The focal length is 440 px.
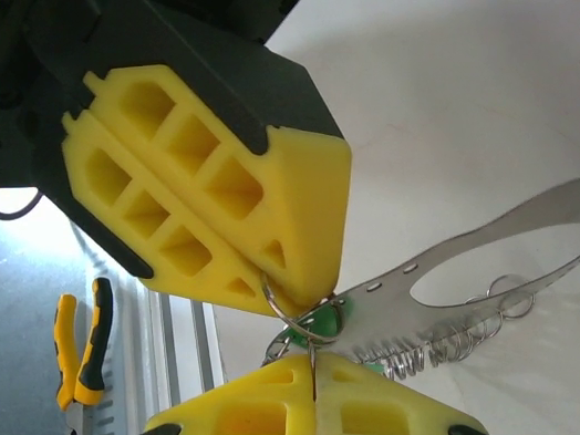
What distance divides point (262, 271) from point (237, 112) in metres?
0.034

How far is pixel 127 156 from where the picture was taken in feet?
0.299

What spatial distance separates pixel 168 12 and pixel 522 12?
275 millimetres

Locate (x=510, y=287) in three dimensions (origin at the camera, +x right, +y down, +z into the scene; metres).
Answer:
(0.118, 0.037, 0.226)

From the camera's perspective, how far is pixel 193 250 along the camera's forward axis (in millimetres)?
101

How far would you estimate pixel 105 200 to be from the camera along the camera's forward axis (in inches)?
3.85

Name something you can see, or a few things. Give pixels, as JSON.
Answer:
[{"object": "keyring", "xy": [513, 298]}]

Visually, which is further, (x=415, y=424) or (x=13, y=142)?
(x=13, y=142)

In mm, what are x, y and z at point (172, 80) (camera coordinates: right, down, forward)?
(-22, -26, 82)

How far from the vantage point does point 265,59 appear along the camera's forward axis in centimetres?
10.7

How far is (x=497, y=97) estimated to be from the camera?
264 millimetres

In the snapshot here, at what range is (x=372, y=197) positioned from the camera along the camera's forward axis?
283 mm

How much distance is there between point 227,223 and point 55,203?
44mm

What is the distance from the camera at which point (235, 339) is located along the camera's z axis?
0.976 ft

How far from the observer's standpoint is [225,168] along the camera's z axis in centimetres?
8.6

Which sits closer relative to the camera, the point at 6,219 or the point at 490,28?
the point at 490,28

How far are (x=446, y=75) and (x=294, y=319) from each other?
0.247m

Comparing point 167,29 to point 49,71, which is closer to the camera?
point 167,29
